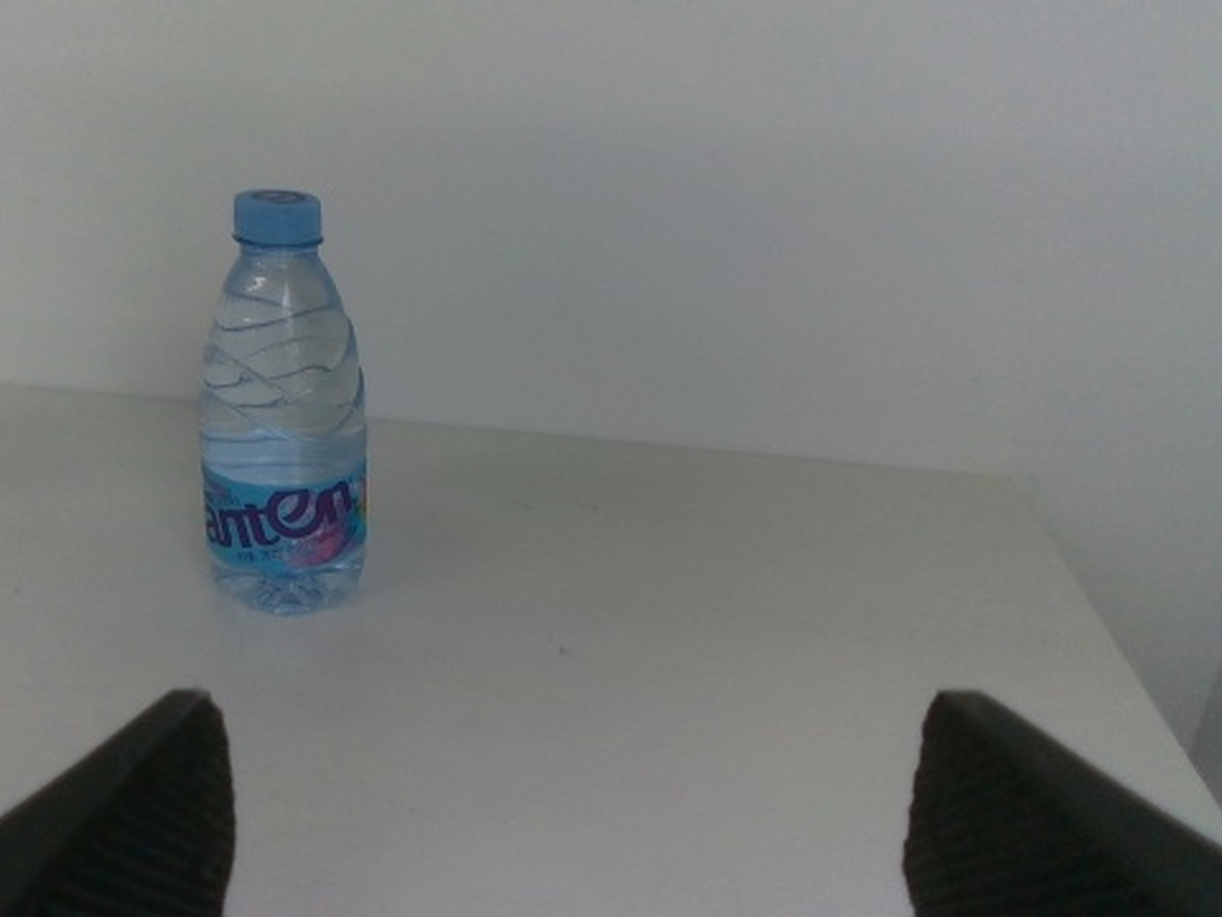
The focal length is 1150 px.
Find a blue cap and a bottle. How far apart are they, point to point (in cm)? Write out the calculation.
Blue cap: pixel (278, 215), depth ≈ 42.9 cm
Bottle: pixel (283, 390), depth ≈ 44.4 cm
Gap across the image ≈ 6.4 cm
Depth gap = 44.4 - 42.9 = 1.5 cm
Total distance = √(gap across the image² + depth gap²) = √(6.4² + 1.5²) = 6.6 cm
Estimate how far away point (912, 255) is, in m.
0.610
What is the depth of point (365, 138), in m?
0.613
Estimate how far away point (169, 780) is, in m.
0.099
